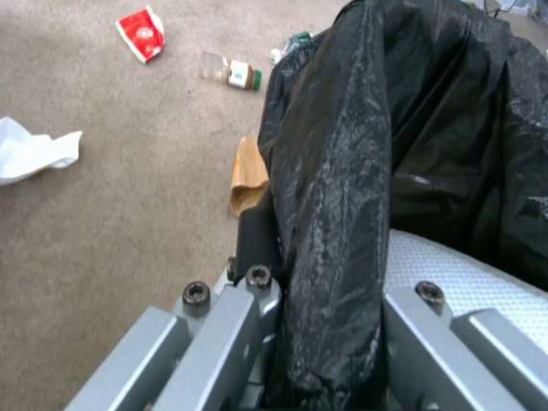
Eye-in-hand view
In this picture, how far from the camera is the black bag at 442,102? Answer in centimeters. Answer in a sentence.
The distance from the camera to the black bag at 442,102 is 17.3 cm.
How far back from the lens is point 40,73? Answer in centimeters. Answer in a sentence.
The camera sees point 40,73 at a depth of 70.3 cm.
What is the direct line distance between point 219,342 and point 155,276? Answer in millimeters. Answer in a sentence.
Point 219,342 and point 155,276 are 486 mm apart.
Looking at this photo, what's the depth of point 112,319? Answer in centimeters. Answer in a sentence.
Measured from the camera, point 112,319 is 46.5 cm away.
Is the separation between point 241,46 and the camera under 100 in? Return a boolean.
True
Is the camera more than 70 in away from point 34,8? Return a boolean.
False
